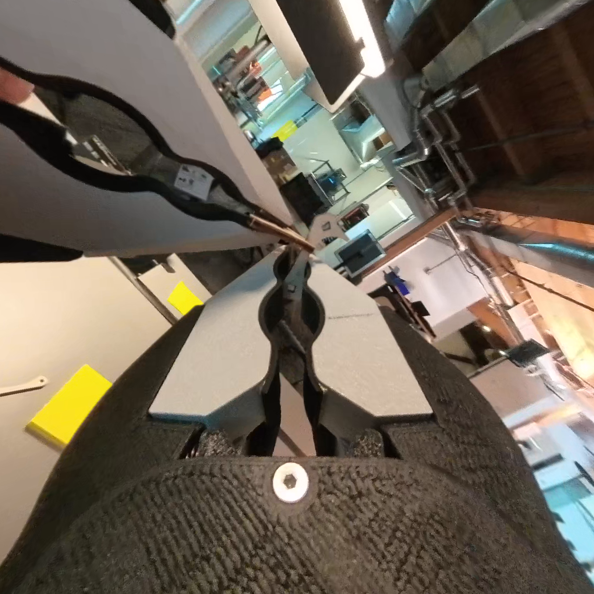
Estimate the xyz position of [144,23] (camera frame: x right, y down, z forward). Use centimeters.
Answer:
(-3.3, -6.0, 6.0)

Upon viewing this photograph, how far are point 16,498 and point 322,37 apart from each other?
57.8 centimetres

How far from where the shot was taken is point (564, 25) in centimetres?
210.8

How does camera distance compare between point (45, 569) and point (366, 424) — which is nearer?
point (45, 569)

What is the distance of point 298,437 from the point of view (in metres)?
0.655

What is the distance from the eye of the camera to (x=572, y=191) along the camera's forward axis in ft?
9.941

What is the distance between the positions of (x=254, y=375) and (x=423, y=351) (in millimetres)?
45

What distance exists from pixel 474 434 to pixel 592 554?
24.656 feet

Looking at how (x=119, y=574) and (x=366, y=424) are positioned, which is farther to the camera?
(x=366, y=424)

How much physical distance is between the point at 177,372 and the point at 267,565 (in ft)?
0.146

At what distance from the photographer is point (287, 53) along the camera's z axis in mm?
581

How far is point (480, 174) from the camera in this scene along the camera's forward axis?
462.2 cm

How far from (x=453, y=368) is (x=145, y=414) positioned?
0.242 feet

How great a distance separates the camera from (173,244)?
0.294 ft

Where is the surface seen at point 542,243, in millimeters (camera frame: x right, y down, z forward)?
(2762, -621, 3342)

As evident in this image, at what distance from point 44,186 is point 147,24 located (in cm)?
4.3

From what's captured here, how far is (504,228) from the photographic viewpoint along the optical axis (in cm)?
415.8

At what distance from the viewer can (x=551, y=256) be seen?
3.176m

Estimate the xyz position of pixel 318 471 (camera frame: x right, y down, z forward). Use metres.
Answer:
(0.004, 0.030, 0.054)

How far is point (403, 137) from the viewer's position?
4.516 m
